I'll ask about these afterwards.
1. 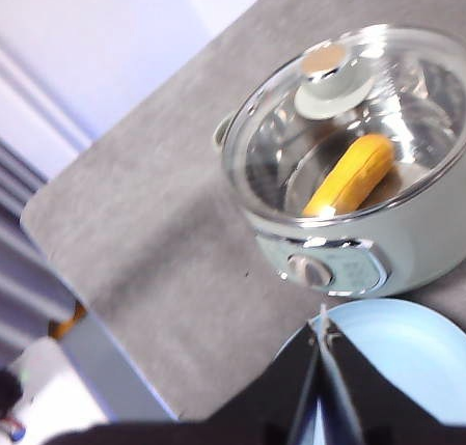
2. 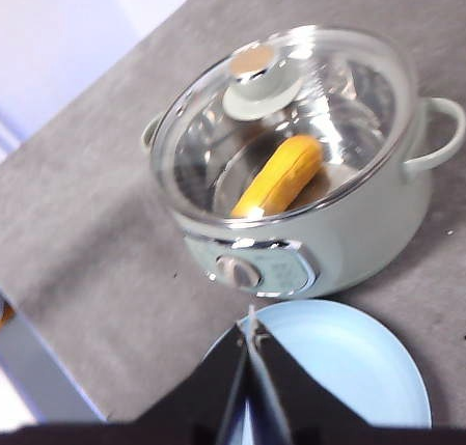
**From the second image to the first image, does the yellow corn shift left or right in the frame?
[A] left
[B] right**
B

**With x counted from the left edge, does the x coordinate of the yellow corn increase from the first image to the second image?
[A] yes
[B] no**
B

